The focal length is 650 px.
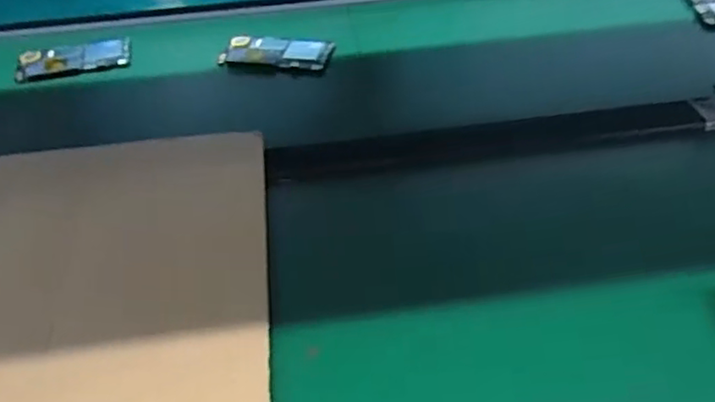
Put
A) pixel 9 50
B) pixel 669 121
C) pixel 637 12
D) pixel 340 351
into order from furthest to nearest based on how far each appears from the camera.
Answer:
pixel 9 50 → pixel 637 12 → pixel 669 121 → pixel 340 351

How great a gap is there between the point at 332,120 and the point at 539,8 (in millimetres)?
407

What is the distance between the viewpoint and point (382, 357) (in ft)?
1.46

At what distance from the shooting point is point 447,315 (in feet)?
1.58

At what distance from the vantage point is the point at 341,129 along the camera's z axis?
1117 mm

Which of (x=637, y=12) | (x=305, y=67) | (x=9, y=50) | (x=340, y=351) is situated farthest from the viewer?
(x=9, y=50)

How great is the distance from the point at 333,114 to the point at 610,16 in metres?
0.47

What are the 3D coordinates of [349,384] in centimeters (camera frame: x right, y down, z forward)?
(-0.6, 12.0, 42.3)

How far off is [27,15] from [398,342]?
733 millimetres

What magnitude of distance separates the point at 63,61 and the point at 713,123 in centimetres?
66.7

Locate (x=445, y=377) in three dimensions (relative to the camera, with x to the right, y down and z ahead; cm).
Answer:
(6.3, 12.6, 46.1)

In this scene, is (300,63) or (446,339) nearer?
(446,339)

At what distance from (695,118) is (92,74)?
2.077 ft

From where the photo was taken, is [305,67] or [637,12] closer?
[305,67]

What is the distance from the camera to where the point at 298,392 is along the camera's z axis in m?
0.41

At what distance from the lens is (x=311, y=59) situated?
27.80 inches

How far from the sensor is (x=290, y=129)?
3.815 feet

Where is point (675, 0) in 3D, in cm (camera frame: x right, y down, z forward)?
(39.0, -24.6, 79.5)

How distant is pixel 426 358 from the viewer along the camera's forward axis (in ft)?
1.51

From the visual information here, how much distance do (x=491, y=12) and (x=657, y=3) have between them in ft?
0.66

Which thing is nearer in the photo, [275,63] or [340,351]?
[340,351]

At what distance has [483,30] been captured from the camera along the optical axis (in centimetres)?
82.4

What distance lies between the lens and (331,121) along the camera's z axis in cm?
111.3
